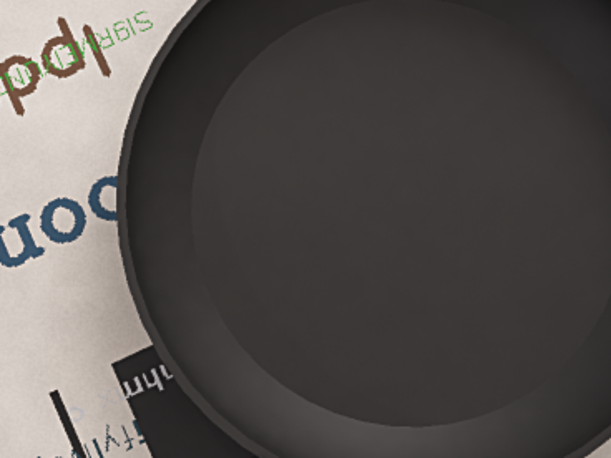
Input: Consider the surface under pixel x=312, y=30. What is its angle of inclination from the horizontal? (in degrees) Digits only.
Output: 0
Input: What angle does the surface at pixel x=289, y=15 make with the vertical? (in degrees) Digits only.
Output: 52
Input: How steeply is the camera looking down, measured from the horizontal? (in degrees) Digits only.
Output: 83
